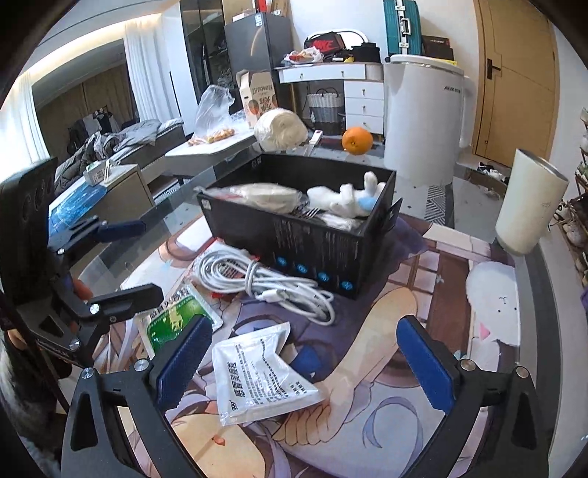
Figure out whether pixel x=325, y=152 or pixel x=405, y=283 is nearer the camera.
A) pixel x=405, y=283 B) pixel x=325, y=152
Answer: A)
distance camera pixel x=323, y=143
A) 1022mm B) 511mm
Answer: B)
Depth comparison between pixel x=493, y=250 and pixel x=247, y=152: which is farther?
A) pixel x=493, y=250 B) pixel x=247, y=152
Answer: B)
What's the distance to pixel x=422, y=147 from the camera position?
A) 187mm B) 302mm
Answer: B)
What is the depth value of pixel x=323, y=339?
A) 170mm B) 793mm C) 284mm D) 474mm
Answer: A)
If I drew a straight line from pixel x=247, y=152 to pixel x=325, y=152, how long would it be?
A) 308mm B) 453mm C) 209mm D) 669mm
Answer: C)
